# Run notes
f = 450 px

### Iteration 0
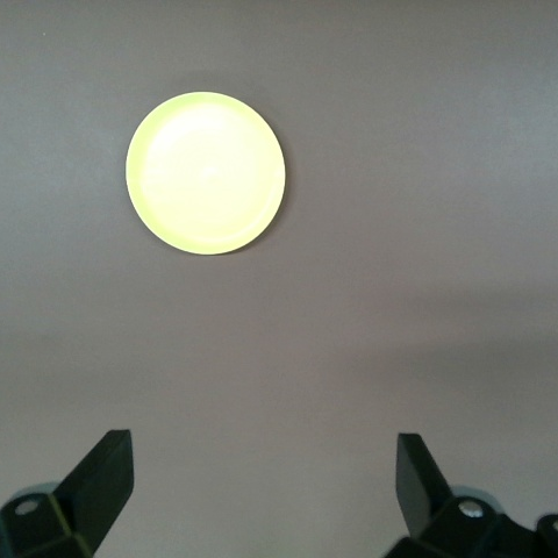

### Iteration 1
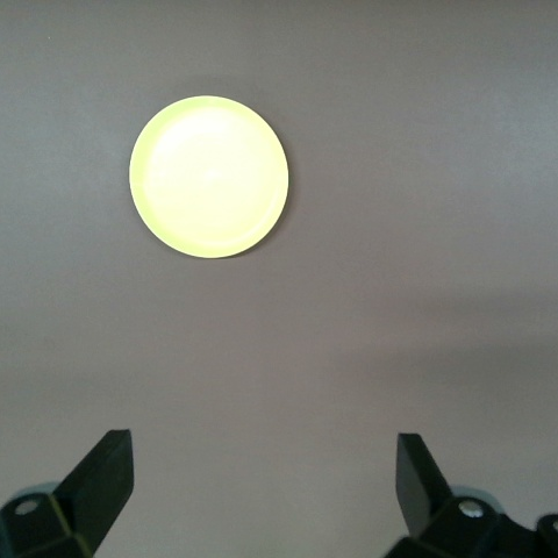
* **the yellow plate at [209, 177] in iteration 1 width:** 0.19 m
